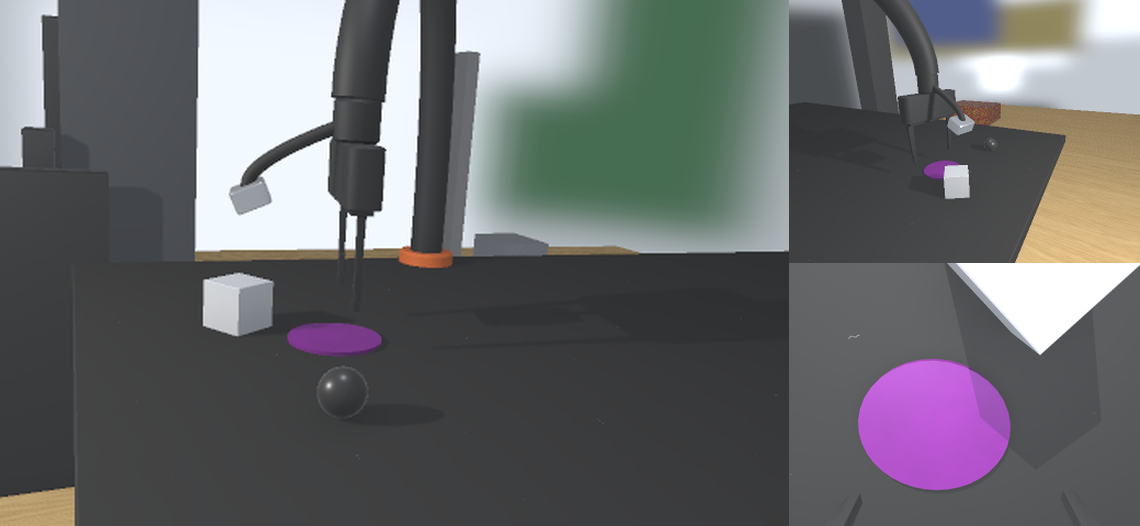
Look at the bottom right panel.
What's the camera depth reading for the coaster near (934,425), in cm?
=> 15.0 cm
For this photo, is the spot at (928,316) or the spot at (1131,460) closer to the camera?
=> the spot at (928,316)
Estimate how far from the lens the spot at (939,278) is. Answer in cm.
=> 11.9 cm
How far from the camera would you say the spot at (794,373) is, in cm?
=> 13.8 cm
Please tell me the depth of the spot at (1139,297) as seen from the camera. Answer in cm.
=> 12.6 cm
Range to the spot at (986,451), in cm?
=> 16.0 cm
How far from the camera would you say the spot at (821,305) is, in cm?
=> 12.3 cm
